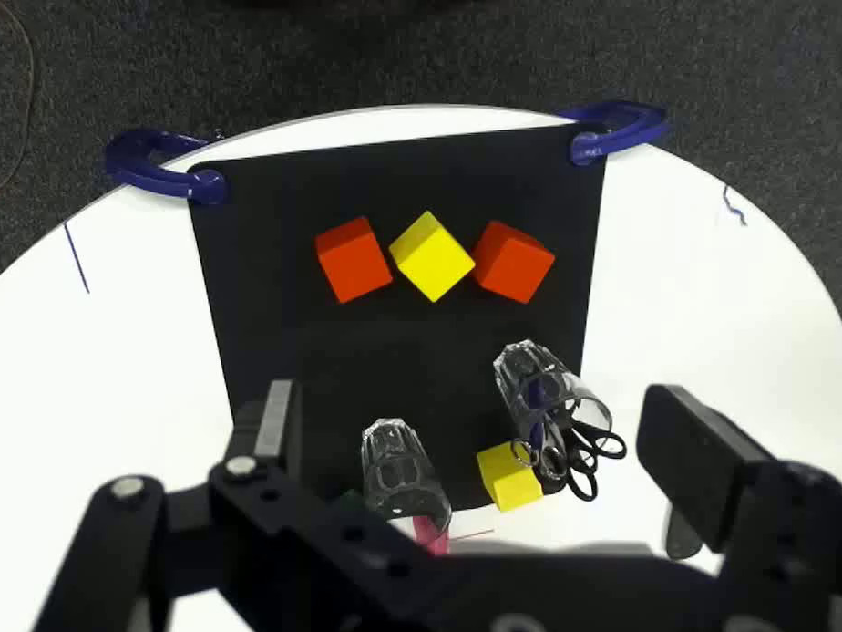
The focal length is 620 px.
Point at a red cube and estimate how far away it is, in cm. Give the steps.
Location: (514, 261)
Edge pixels: (476, 246), (542, 279)
Size in pixels = sqrt((542 - 476)**2 + (279 - 246)**2) = 74 px
Real size ~ 6.5 cm
Depth = focal length * real size / size in pixels = 620 * 6.5 / 74 = 54.5 cm
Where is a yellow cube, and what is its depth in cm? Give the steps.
Location: (433, 261)
Edge pixels: (405, 230), (454, 285)
Size in pixels = sqrt((454 - 405)**2 + (285 - 230)**2) = 74 px
Real size ~ 6.4 cm
Depth = focal length * real size / size in pixels = 620 * 6.4 / 74 = 53.6 cm
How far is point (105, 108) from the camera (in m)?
1.173
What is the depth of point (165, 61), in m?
1.150
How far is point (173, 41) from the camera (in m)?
1.136
